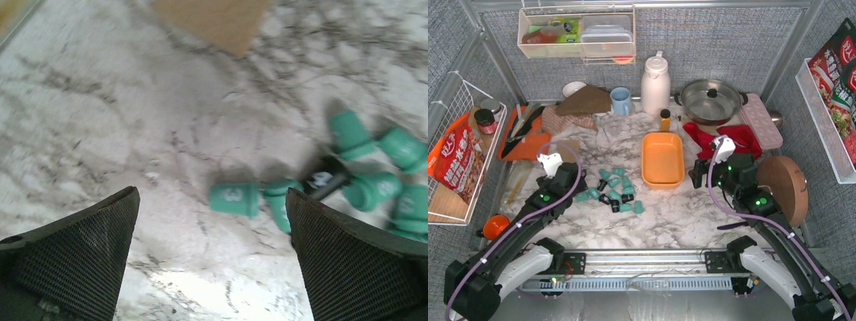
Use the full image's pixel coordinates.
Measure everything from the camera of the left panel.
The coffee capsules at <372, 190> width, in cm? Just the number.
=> 3.0
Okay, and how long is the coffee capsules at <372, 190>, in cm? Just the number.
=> 4.7
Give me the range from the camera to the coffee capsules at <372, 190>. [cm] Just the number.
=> 23.0
